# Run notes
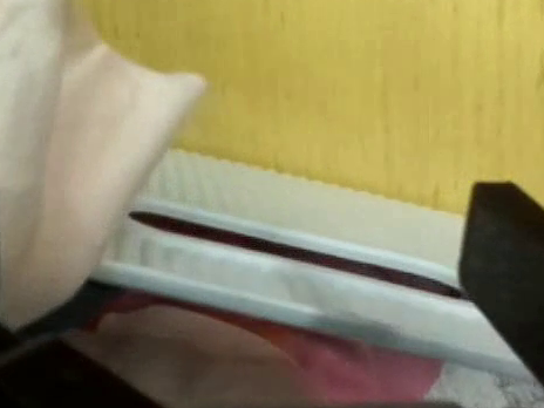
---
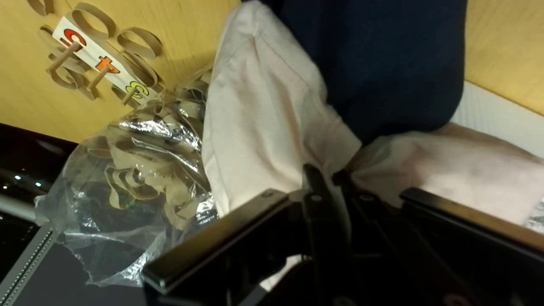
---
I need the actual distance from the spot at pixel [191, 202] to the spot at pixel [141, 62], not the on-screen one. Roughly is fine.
21 cm
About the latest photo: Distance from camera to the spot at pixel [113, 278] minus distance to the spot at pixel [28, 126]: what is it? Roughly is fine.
-44 cm
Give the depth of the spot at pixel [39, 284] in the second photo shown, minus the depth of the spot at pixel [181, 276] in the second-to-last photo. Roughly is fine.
37 cm
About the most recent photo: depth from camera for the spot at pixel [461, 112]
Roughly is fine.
26 cm
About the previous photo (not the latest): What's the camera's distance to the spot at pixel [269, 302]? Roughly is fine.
21 cm
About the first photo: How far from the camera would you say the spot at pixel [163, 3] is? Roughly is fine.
32 cm
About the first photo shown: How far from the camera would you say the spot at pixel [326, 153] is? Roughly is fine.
35 cm
